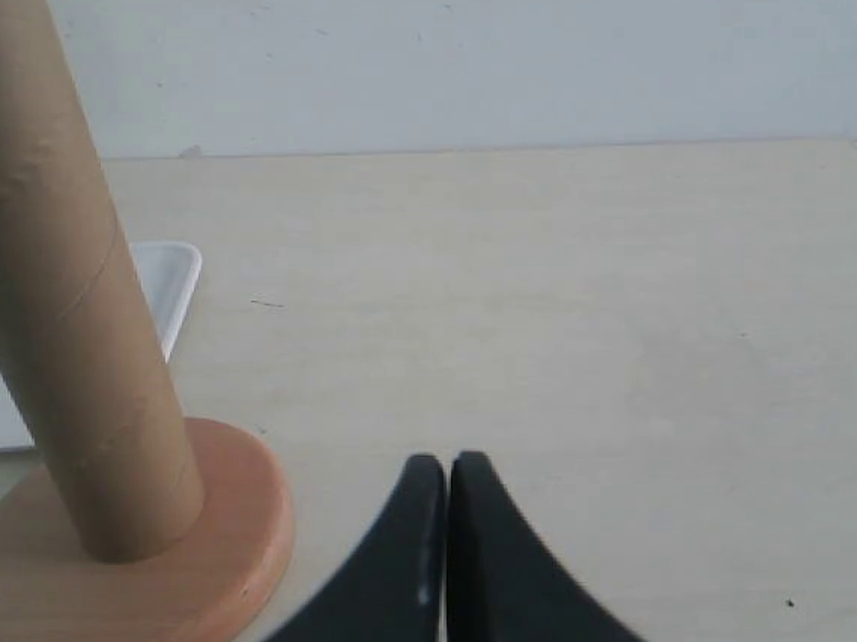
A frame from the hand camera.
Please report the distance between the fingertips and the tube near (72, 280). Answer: 0.164 m away.
